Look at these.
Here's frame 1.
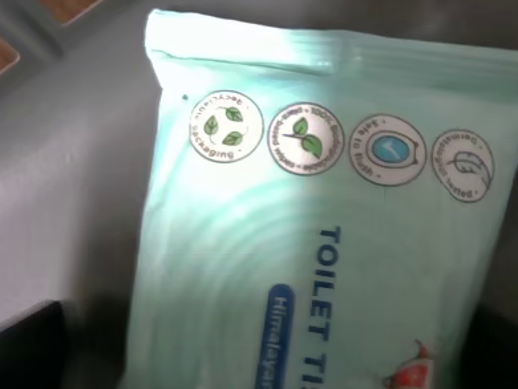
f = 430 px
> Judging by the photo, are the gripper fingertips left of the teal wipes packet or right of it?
Left
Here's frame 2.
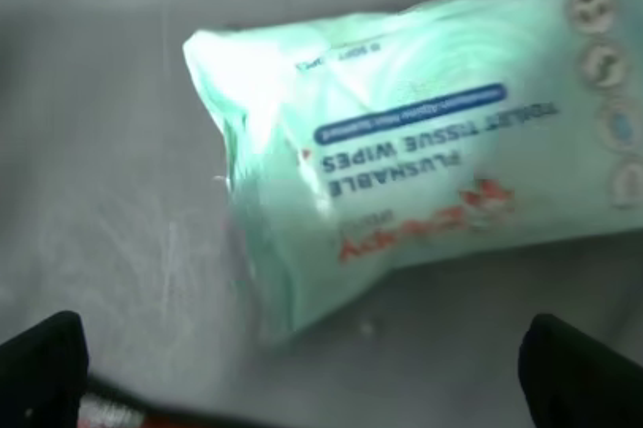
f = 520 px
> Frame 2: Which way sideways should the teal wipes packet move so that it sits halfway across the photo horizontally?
Left
